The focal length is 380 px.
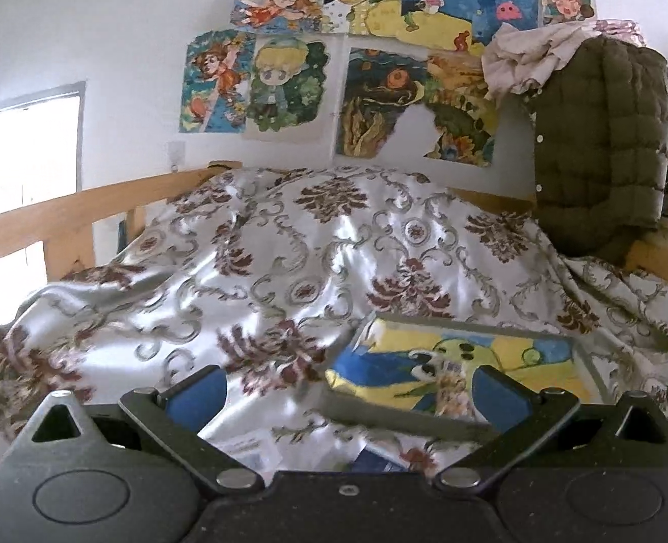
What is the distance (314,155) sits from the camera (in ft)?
3.93

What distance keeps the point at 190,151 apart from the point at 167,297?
0.94 metres

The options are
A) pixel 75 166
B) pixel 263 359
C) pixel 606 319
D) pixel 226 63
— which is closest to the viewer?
pixel 263 359

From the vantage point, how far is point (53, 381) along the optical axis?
26.0 centimetres

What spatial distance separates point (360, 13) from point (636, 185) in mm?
965

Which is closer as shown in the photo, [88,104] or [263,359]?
[263,359]

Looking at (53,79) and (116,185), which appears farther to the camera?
(53,79)

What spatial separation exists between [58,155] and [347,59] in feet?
4.00

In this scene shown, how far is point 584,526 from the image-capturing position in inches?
1.53

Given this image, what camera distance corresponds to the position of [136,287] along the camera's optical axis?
45.3 centimetres

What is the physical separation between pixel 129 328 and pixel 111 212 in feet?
1.12

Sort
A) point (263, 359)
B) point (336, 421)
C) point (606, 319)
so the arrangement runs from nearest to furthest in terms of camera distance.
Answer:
point (336, 421) < point (263, 359) < point (606, 319)

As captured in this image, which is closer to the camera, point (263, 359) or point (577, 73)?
point (263, 359)

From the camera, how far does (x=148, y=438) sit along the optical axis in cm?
7.2

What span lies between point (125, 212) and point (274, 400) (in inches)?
20.65

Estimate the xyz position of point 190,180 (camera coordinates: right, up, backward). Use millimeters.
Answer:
(-385, 244, -951)

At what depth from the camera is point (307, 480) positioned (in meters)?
0.06

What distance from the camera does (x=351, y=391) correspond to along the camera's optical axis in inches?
15.48

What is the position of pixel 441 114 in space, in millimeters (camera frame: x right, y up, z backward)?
(346, 511, -1135)

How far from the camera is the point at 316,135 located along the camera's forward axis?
1179 mm

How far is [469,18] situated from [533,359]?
1.11 m

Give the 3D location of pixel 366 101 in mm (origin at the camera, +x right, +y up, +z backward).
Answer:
(101, 547, -1138)

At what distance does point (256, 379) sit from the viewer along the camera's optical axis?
40.4 cm
